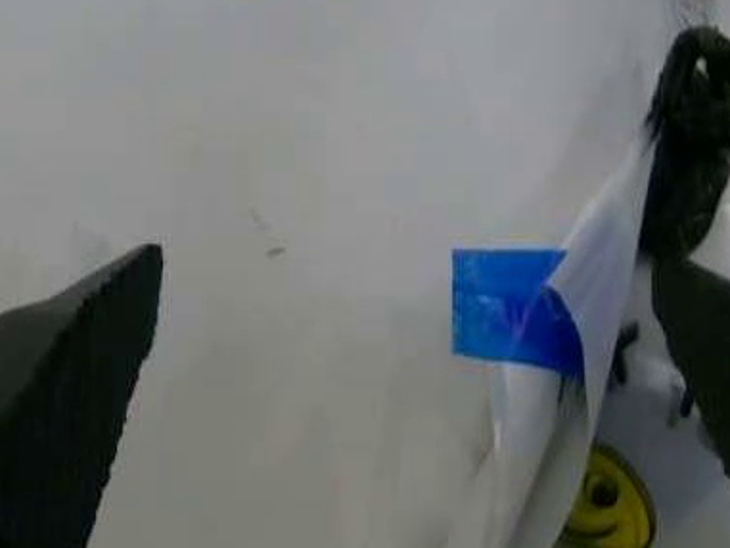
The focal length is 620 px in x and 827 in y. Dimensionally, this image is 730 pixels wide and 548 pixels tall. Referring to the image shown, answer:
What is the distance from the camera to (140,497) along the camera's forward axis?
0.445m

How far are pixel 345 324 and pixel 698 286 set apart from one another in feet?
1.158

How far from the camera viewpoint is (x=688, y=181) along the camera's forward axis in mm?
420

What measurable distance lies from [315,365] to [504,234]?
0.159 metres

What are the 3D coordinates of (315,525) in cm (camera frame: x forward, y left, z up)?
(47.0, 3.8, -14.3)

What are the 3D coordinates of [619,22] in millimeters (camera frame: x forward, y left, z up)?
(464, -190, 141)

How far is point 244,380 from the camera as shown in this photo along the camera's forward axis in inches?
17.63

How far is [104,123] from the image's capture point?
0.410m

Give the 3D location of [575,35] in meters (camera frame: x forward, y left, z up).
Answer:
(0.460, -0.155, 0.132)

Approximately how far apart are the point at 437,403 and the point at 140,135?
25.9 centimetres

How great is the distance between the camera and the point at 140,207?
420 millimetres

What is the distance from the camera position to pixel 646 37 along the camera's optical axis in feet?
1.538

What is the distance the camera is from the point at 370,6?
1.413 feet

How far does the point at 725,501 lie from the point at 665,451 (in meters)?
0.043

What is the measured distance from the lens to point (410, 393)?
0.470 metres

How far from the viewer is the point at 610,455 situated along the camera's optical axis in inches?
18.26

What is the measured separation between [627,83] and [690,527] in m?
0.246

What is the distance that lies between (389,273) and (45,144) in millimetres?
245
